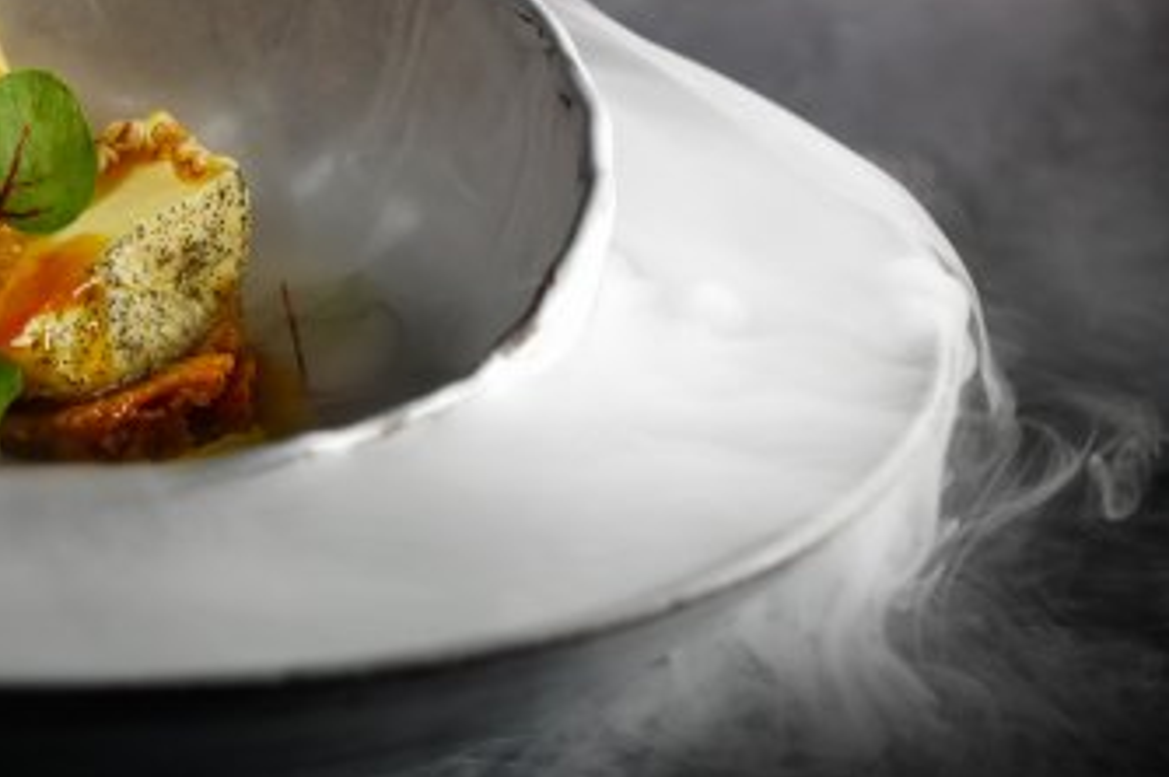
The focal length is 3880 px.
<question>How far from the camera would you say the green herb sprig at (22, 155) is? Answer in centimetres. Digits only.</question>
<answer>58.8</answer>
